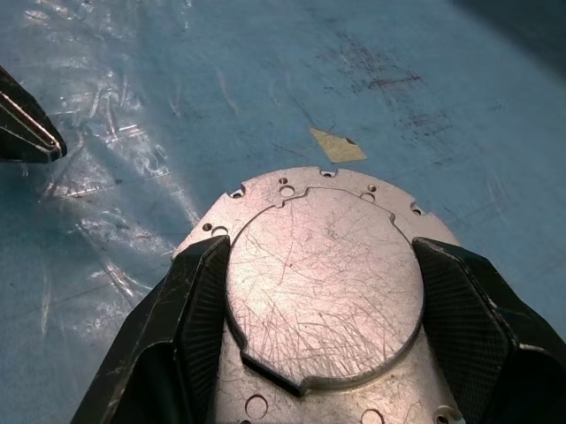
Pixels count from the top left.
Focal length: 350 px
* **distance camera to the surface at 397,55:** 0.280 m.
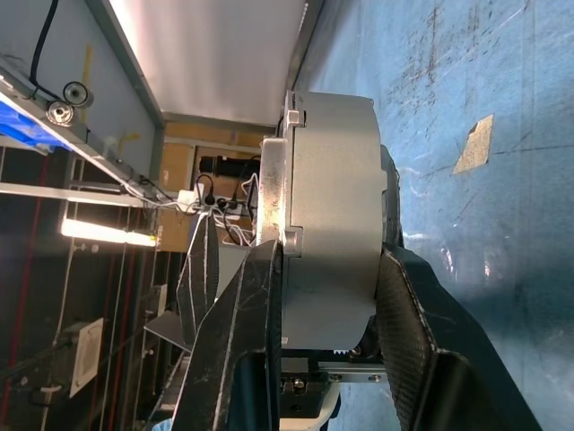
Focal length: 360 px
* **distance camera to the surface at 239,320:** 0.066 m.
